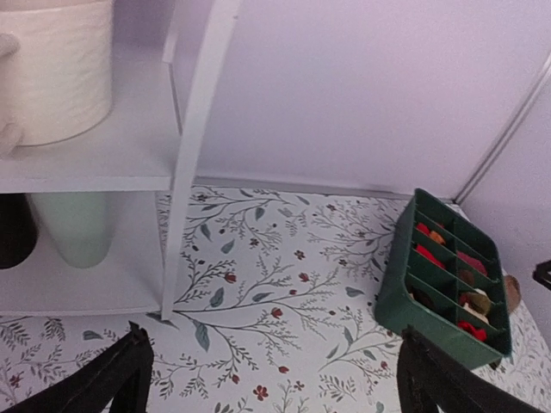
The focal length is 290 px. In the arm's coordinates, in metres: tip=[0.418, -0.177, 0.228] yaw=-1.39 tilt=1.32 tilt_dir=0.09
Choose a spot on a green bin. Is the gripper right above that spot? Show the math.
Green bin: at (399, 311)
Spot straight below the gripper: below the image
Offset right in the image ≈ 0.233 m
Offset up in the image ≈ 0.131 m
Image right, in the arm's axes = (cos(yaw), sin(yaw)) = (cos(-1.39), sin(-1.39)) = (0.180, -0.984)
Image up, in the arm's axes = (-sin(yaw), cos(yaw)) = (0.984, 0.180)
Move = offset right × image right + offset up × image up = 0.233 × (0.180, -0.984) + 0.131 × (0.984, 0.180) = (0.171, -0.206) m
Goal = tip + move = (0.418, -0.177) + (0.171, -0.206) = (0.589, -0.383) m
Distance to move = √(0.171² + (-0.206)²) = 0.268 m
Lined up (within 0.02 m)? 0.268 ≥ 0.02, so no
